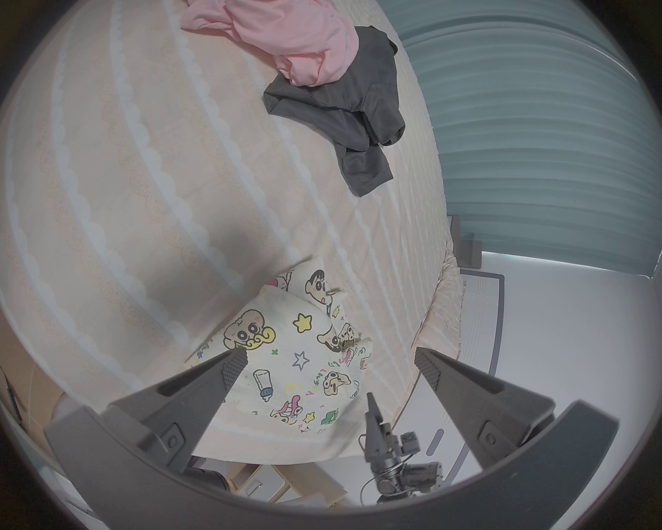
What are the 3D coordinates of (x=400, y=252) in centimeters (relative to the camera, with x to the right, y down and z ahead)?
(19.6, -3.6, 48.0)

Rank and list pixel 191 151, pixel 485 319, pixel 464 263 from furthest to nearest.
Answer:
pixel 464 263 → pixel 485 319 → pixel 191 151

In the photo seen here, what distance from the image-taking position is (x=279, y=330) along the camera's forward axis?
0.17 metres

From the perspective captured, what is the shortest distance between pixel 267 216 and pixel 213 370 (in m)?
0.17

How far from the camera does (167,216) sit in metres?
0.12

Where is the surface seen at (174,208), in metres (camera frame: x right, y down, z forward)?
(-0.141, -0.051, 0.126)

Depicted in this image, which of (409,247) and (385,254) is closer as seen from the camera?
(385,254)

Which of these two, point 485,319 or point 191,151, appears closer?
point 191,151

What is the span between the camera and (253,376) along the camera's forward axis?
155 mm

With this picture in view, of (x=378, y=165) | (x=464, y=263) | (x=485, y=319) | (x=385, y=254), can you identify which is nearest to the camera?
(x=378, y=165)

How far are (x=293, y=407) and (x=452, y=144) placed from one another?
5.135ft

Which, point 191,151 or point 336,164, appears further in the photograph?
point 336,164

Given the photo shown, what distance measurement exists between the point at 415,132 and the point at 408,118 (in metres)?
0.08

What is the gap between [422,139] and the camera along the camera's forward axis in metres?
0.61

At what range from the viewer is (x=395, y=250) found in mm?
451

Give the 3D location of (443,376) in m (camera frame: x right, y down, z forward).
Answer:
(0.051, 0.051, 0.065)

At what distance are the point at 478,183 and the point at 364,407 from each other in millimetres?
1562

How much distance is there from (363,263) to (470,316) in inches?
46.04

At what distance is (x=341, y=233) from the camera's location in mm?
290

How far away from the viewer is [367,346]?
0.34 m

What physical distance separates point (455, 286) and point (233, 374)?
121.3cm

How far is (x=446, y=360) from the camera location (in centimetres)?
6.6

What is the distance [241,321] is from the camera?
163 mm
